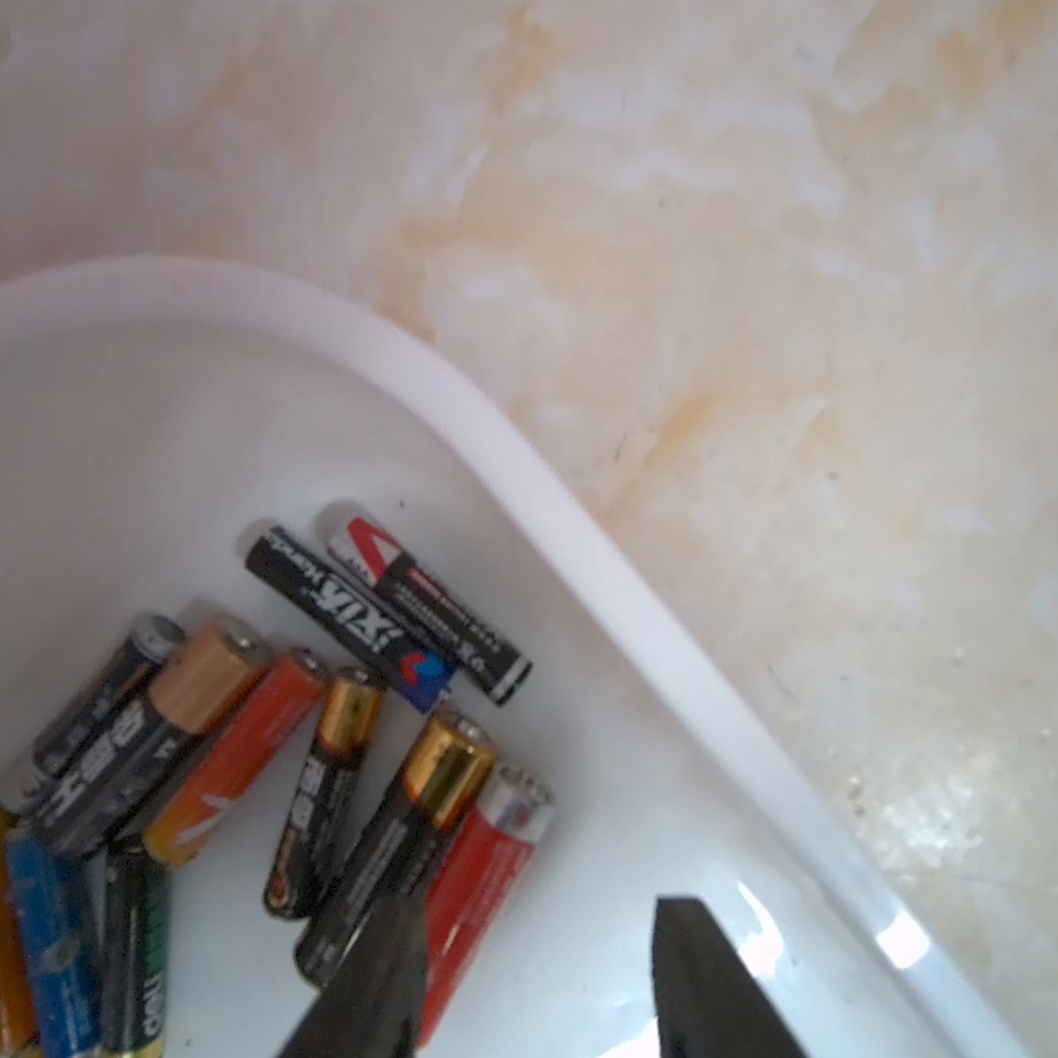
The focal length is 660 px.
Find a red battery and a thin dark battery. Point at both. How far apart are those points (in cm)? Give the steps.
Red battery: pixel (495, 844), depth ≈ 11.5 cm
Thin dark battery: pixel (280, 559), depth ≈ 11.8 cm
Difference in the image plane ≈ 6.1 cm
Depth difference = 11.8 − 11.5 = 0.3 cm
Distance = √(difference in the image plane² + depth difference²) = √(6.1² + 0.3²) = 6.1 cm
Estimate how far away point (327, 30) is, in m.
0.125
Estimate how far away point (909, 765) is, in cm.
12.2
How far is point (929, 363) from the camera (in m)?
0.120
